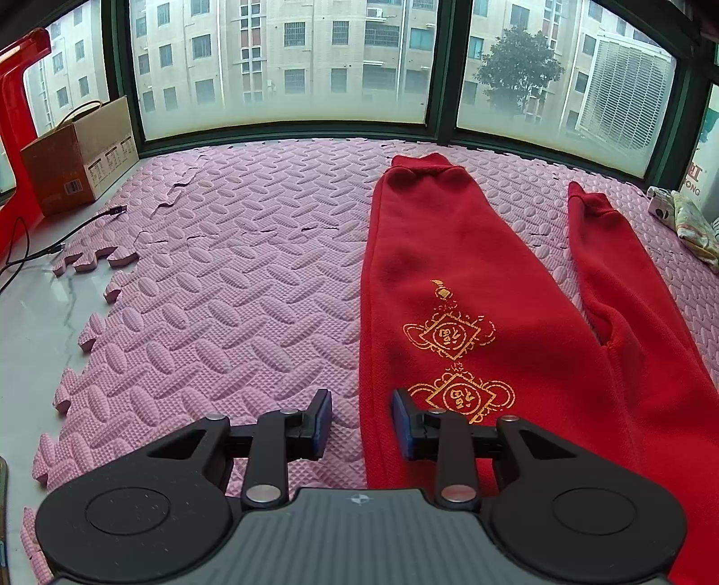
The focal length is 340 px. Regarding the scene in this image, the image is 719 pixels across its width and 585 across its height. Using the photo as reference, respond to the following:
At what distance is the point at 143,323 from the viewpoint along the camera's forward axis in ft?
0.67

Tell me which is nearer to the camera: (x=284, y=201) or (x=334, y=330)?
(x=334, y=330)

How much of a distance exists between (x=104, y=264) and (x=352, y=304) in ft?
0.88

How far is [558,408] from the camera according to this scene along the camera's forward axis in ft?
0.52

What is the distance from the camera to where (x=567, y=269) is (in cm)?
27.4

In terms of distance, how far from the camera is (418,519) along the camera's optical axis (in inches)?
2.14

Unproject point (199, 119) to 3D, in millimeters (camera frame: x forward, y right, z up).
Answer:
(497, -305, 372)

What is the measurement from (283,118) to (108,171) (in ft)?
1.07

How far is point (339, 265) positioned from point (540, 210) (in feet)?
0.90

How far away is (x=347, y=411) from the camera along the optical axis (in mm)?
170

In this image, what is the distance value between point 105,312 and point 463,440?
11.20 inches

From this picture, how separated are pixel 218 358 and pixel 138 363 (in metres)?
0.06

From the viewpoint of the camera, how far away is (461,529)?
0.05 m

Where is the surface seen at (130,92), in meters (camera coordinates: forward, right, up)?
(0.403, -0.435, 0.422)

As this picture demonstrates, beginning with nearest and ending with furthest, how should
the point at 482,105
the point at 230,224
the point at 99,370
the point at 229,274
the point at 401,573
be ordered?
the point at 401,573 → the point at 99,370 → the point at 229,274 → the point at 230,224 → the point at 482,105

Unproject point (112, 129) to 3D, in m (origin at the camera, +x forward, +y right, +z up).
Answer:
(0.376, -0.419, 0.314)

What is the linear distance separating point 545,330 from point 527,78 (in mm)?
570

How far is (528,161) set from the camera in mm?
498

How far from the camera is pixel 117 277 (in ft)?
0.79

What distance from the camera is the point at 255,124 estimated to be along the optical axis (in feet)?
1.70

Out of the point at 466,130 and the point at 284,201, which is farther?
the point at 466,130

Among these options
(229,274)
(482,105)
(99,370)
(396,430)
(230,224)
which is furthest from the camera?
(482,105)

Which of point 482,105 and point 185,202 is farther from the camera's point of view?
point 482,105
